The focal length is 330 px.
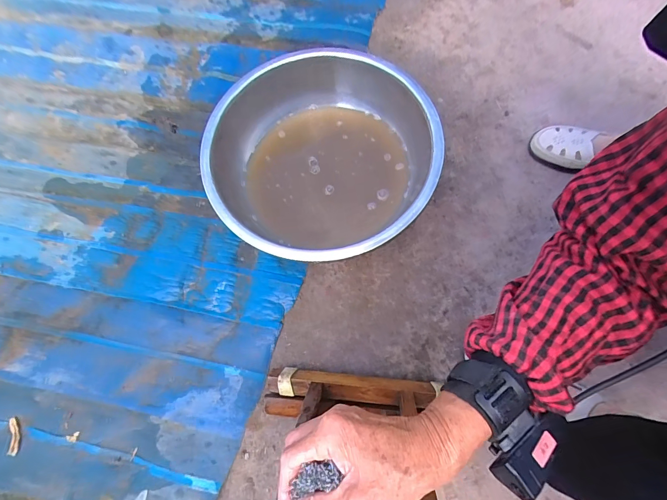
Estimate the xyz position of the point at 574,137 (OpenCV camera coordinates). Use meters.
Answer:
(0.440, -0.205, 0.603)

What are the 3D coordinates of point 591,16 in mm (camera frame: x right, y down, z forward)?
(571, -516, 730)

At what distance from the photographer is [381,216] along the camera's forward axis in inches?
23.52

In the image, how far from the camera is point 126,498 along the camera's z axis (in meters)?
0.50

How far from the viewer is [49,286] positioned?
0.62 meters

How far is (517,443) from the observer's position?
0.26m

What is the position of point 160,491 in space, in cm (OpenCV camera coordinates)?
(-25.9, 36.3, 49.6)

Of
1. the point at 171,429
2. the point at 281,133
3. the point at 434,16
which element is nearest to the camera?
the point at 171,429

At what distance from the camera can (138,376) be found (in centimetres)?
56.5

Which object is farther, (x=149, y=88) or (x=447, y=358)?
(x=149, y=88)

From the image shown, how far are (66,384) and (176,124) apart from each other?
52.7 centimetres

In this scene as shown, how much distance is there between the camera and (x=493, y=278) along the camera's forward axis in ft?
1.88

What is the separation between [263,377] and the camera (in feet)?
1.81

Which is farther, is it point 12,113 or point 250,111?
point 12,113

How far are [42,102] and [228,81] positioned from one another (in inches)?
15.80

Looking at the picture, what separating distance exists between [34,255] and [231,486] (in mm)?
565

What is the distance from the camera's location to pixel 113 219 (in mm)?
653

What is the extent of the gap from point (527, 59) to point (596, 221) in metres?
0.64

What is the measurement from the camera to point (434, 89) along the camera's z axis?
71.1cm

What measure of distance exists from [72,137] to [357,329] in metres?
0.71

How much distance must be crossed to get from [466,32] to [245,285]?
74.8cm

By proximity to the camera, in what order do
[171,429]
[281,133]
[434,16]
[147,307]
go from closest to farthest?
[171,429] < [147,307] < [281,133] < [434,16]
